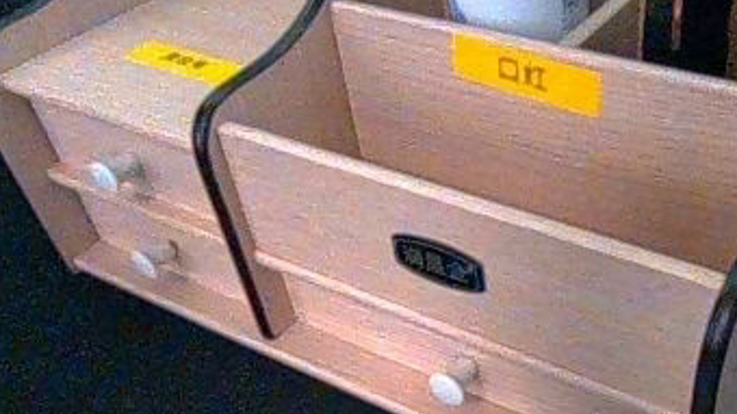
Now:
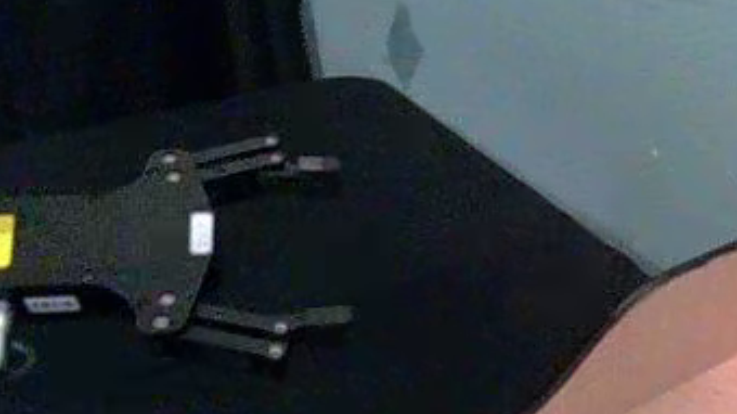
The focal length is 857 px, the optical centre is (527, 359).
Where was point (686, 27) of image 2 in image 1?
out of view
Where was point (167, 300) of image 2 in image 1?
out of view
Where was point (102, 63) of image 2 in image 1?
out of view
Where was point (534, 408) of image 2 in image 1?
out of view
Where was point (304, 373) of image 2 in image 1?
out of view
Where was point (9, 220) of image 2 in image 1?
out of view
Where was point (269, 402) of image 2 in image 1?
out of view
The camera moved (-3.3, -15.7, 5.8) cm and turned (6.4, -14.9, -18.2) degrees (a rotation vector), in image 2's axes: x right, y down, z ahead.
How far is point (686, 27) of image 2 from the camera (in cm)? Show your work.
Same point in image 1: out of view, so can't triangulate
Estimated depth ≈ 46.3 cm
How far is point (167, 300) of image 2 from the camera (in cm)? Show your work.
Same point in image 1: out of view, so can't triangulate
Estimated depth ≈ 31.3 cm
